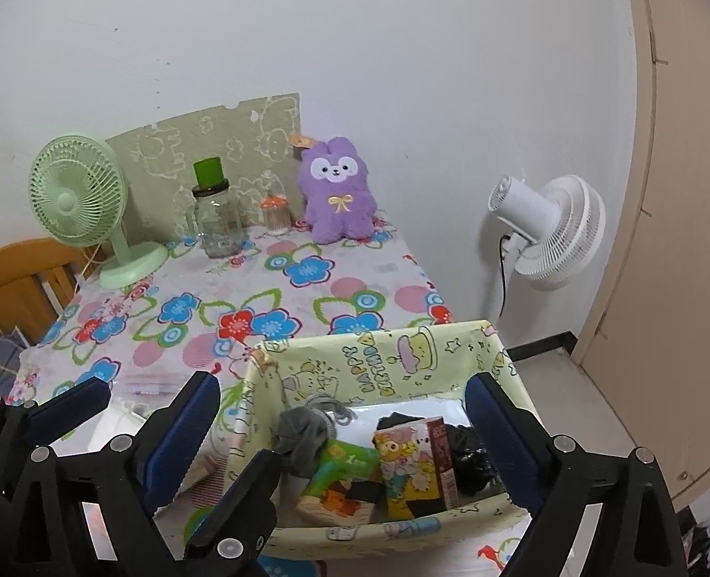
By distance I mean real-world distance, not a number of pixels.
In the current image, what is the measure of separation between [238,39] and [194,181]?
323mm

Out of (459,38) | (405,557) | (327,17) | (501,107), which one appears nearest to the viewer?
(405,557)

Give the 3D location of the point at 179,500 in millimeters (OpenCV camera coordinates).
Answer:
(-154, 191, 212)

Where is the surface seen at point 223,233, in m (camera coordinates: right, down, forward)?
(-0.241, -0.101, 0.553)

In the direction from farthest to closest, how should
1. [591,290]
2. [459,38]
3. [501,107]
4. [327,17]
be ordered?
[591,290] → [501,107] → [459,38] → [327,17]

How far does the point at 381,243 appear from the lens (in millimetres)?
585

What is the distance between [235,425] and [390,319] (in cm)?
26.2

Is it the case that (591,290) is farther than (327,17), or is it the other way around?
(591,290)

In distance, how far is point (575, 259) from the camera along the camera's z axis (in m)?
0.54

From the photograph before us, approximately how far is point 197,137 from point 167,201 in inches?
6.45

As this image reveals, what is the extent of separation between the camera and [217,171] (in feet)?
1.67

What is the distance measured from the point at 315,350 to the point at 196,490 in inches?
6.87

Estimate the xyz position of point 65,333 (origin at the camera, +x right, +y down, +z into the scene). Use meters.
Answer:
(-0.515, 0.083, 0.402)

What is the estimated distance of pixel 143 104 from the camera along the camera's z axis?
0.49 metres

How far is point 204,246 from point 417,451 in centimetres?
53.3

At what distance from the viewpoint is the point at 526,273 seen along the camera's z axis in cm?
66.2

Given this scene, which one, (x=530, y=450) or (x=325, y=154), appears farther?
(x=325, y=154)

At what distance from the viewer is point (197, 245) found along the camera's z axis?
2.086 feet

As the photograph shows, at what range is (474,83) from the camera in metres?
0.60

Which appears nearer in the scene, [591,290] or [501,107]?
[501,107]

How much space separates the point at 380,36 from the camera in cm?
51.9

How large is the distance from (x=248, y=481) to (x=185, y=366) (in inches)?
12.68

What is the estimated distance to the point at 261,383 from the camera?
229 mm
